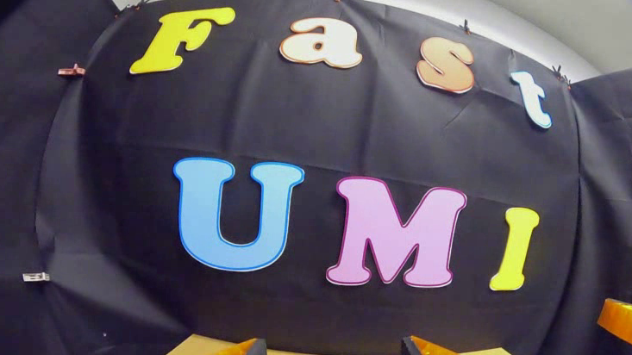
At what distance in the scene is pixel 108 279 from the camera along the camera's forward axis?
22.78 inches

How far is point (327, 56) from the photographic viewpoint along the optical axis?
2.129ft

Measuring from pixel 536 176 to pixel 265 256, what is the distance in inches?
30.96

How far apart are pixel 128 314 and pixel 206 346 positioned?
0.28 meters

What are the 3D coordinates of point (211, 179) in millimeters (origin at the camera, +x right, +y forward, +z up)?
(-243, 613, 0)

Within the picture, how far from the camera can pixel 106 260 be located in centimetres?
59.1

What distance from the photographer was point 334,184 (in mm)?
622

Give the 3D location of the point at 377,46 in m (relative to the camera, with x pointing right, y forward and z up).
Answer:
(0.156, 0.665, 0.412)

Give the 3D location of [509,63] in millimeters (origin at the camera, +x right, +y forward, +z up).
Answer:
(634, 692, 477)

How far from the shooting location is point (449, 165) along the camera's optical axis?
0.63m

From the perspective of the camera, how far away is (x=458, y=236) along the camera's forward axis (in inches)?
23.50

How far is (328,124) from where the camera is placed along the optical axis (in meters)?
0.63

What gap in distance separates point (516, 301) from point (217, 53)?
1.15m

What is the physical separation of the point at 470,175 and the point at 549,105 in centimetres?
50.3

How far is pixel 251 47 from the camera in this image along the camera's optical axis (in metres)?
0.65

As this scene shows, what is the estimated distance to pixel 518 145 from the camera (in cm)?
63.7

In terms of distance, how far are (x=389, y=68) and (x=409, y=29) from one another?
0.21 m

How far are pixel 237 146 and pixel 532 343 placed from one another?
1120mm
